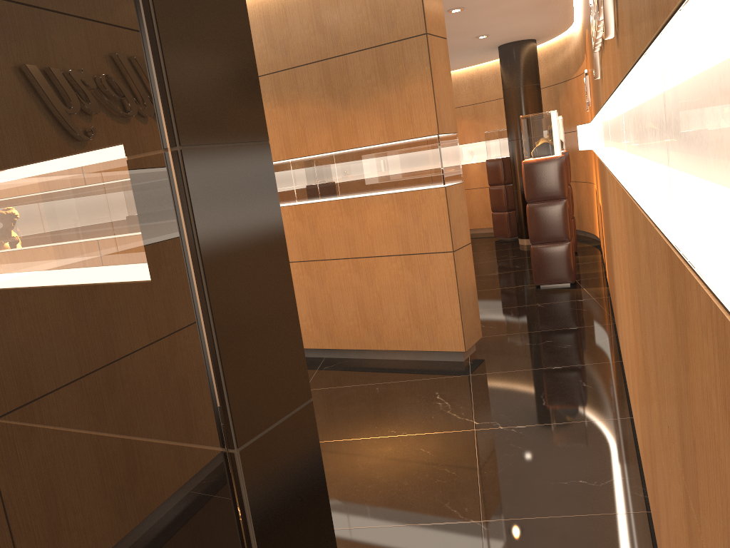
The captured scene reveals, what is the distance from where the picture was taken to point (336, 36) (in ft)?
16.7

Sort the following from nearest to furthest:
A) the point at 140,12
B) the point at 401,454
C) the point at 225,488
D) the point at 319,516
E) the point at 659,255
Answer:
the point at 659,255 → the point at 140,12 → the point at 225,488 → the point at 319,516 → the point at 401,454

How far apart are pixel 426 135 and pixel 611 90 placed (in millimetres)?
2126

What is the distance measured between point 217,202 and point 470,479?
2.22 metres

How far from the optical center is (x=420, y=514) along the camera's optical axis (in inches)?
121

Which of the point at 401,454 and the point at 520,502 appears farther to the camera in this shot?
the point at 401,454

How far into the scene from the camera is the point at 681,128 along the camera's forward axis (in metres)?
1.03

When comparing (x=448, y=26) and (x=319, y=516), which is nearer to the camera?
(x=319, y=516)

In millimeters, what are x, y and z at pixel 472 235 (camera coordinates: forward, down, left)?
(12971, -783, -2201)

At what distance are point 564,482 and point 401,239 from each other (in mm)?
2534

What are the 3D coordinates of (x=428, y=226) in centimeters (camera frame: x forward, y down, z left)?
(507, -38, -51)

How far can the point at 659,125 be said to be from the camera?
1.30 meters

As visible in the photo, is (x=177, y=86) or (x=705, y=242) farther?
(x=177, y=86)

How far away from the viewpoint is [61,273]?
4.35ft

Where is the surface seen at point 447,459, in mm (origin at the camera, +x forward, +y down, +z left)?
(3597, 1053, -468)

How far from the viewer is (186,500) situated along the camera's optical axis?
165cm

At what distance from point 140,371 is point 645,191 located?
1.40 m

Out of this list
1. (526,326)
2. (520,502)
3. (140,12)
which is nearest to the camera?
(140,12)

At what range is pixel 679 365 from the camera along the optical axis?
1.28 m

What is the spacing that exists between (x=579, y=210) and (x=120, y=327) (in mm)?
10215

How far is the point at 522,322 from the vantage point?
614 centimetres

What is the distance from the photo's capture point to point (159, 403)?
1.58 m

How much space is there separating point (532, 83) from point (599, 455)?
319 inches
